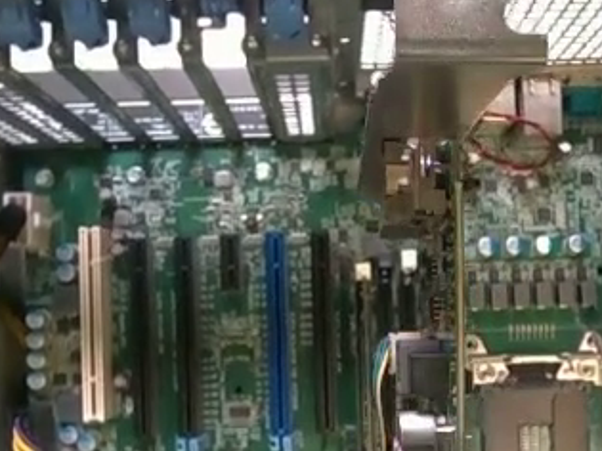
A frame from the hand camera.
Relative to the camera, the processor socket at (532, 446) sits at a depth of 13.0 inches.
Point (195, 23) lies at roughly 9.8 inches from the camera.
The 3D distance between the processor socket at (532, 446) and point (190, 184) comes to 7.8 inches.
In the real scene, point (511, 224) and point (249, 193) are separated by 4.8 inches, point to point.
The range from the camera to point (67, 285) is 13.7 inches.
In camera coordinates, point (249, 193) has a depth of 13.9 inches.
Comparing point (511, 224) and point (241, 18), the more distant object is point (511, 224).
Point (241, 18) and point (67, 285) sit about 6.4 inches from each other.
